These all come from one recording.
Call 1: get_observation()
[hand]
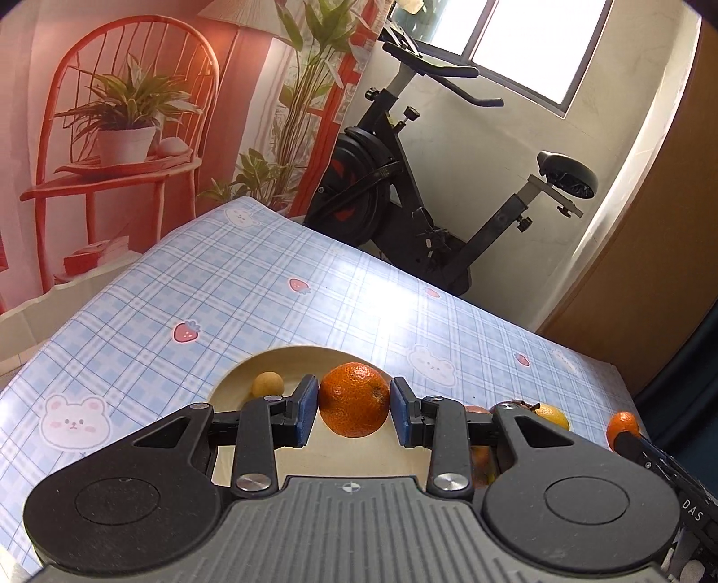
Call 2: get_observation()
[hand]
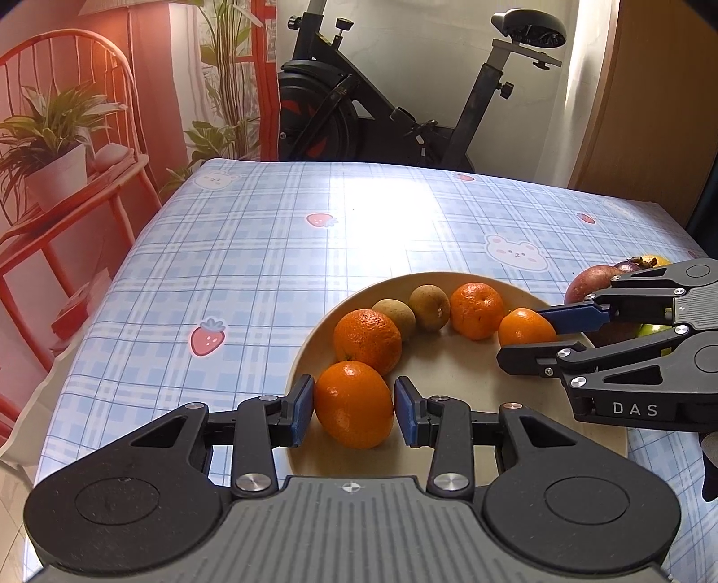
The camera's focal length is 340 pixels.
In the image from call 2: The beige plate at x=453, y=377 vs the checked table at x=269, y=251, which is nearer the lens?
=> the beige plate
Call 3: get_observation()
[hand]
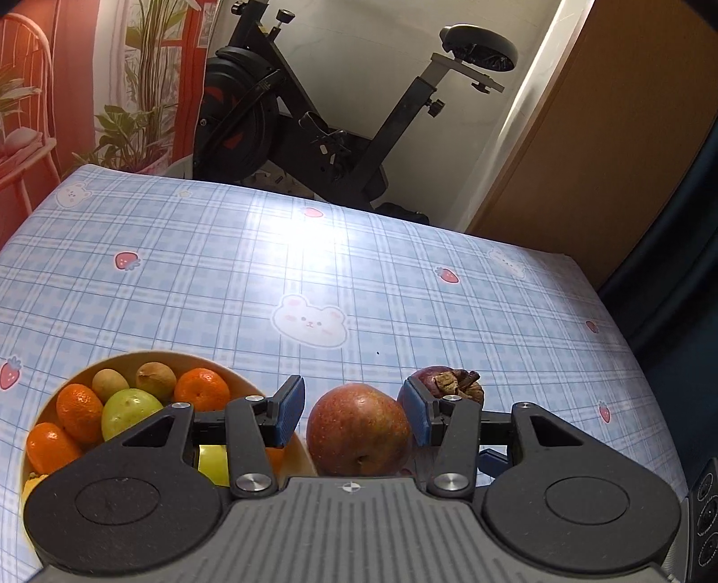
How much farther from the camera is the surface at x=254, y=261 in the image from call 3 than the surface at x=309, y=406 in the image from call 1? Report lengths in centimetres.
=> 18.9 cm
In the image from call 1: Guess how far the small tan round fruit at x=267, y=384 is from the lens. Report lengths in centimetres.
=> 25.6 cm
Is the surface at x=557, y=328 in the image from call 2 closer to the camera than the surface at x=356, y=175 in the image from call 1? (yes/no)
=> yes
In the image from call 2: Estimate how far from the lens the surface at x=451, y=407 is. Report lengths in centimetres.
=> 9.7 cm
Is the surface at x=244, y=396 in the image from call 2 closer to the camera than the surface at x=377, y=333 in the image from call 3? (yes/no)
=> yes
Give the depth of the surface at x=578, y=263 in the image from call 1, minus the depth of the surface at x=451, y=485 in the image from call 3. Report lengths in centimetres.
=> 70.6 cm
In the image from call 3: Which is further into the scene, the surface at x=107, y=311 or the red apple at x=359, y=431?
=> the surface at x=107, y=311
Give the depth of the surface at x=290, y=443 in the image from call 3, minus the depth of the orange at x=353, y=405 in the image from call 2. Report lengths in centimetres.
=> 4.9 cm
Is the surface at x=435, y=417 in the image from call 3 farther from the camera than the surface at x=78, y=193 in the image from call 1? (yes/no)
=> no
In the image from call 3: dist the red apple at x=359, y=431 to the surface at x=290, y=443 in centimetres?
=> 4.6 cm
